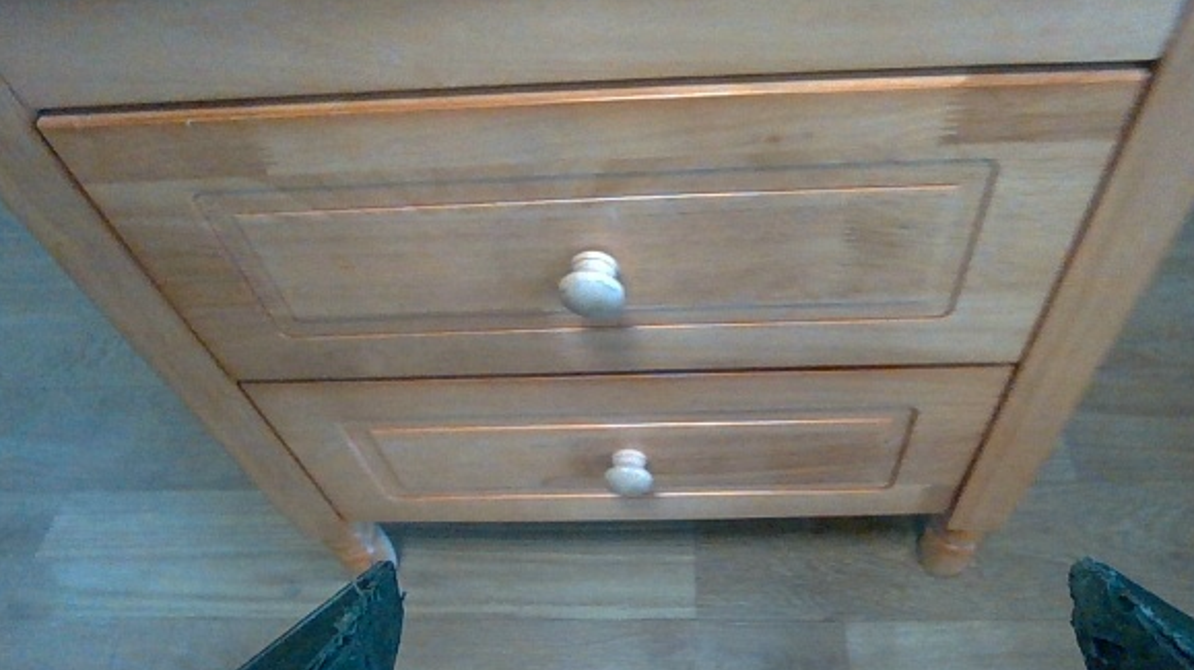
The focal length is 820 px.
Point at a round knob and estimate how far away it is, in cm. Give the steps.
Location: (592, 291)
Edges: (591, 252), (591, 318)
Size in pixels = 318 − 252 = 66 px
Actual size ≈ 2.5 cm
Distance from the camera = focal length × actual size / size in pixels = 820 × 2.5 / 66 = 31.1 cm
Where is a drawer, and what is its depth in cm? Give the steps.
Location: (739, 442)
Edges: (297, 455), (977, 439)
Size in pixels = √((977 − 297)² + (455 − 439)²) = 680 px
Actual size ≈ 36.4 cm
Distance from the camera = focal length × actual size / size in pixels = 820 × 36.4 / 680 = 43.9 cm
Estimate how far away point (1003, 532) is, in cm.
59.4
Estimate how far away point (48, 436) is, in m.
0.710
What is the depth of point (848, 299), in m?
0.336
